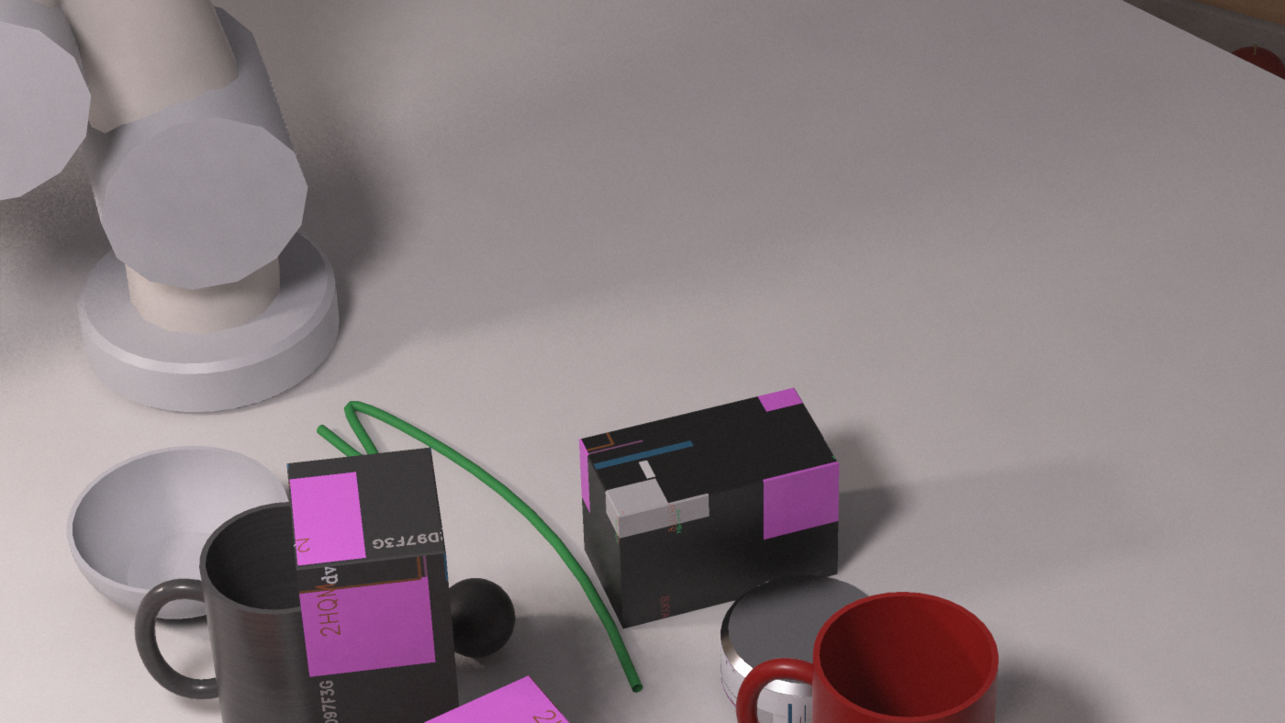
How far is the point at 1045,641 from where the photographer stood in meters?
1.665

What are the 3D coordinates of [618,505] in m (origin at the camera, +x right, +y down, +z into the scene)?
(-0.012, 0.071, 1.637)

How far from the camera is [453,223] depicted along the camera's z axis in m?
1.949

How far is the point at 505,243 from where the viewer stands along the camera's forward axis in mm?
1932

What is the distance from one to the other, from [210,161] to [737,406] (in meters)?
0.304

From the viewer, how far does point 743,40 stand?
2.089 m

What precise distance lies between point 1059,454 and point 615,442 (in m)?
0.258

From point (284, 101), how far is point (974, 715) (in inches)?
29.24

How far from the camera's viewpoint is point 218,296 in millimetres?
1806

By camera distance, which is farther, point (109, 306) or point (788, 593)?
point (109, 306)

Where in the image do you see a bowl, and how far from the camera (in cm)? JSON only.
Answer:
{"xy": [162, 519], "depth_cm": 173.8}

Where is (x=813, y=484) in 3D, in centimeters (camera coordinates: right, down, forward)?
(8.6, 6.2, 166.1)

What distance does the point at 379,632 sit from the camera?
4.721 feet

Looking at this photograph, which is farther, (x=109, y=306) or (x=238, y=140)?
(x=109, y=306)

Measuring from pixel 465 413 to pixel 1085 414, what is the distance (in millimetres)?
337

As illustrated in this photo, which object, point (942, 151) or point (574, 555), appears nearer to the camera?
point (574, 555)

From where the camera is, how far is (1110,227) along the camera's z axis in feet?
6.331

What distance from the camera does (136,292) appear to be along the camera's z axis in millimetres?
1824
